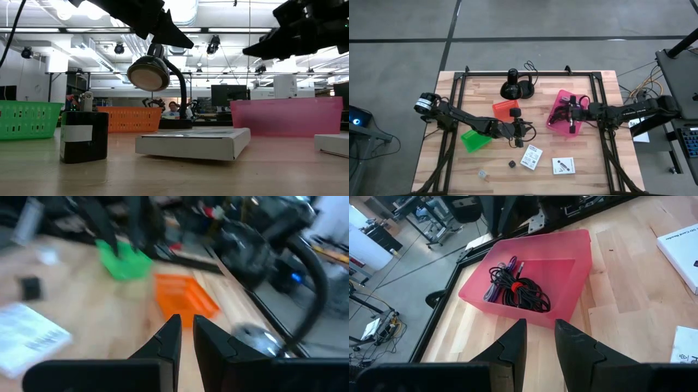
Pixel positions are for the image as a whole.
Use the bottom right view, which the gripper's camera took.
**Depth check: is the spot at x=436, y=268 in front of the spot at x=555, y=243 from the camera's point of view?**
nope

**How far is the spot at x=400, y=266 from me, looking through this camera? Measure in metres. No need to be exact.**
The spot at x=400, y=266 sits about 4.3 m away.

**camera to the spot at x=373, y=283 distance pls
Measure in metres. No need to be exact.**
4.5 m from the camera.

